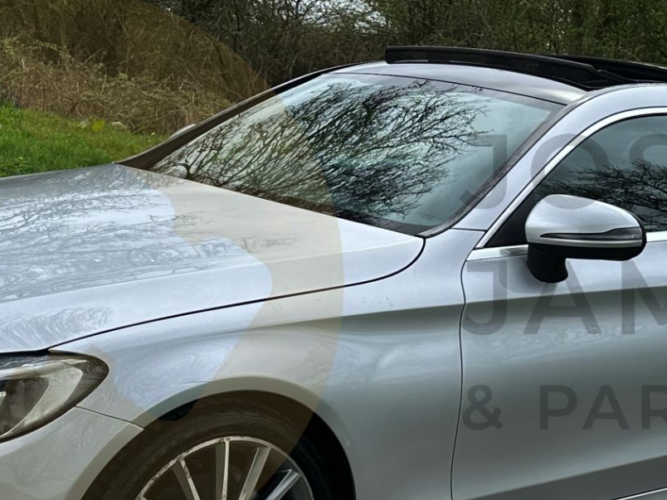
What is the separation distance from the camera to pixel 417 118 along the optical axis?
14.2ft

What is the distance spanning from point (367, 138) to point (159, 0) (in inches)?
725

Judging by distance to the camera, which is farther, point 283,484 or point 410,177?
point 410,177

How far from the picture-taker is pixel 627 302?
13.0 feet

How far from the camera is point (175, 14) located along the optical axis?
2233 centimetres

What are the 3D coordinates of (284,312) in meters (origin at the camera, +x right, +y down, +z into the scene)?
(-0.12, 0.15, 3.30)

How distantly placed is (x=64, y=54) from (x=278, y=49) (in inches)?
177

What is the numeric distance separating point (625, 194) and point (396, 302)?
1.06m

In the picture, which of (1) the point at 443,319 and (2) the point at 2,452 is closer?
(2) the point at 2,452

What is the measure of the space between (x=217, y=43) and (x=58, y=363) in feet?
66.0

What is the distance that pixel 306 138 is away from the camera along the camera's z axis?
4.48 metres

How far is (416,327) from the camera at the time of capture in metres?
3.52

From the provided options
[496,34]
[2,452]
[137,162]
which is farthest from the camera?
[496,34]

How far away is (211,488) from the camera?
3.24 meters

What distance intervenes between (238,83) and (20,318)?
19587mm

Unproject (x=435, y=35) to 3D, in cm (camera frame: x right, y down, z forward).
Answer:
(164, -346, 2154)

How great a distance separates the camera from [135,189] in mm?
4298

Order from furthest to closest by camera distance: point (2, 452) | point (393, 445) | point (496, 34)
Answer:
point (496, 34), point (393, 445), point (2, 452)

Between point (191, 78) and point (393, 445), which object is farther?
point (191, 78)

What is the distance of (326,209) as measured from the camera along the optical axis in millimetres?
3926

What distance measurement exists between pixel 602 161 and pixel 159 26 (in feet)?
60.6

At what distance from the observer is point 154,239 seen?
3588 millimetres

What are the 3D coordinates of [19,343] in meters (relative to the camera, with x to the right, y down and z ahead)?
(-0.70, 0.21, 2.98)
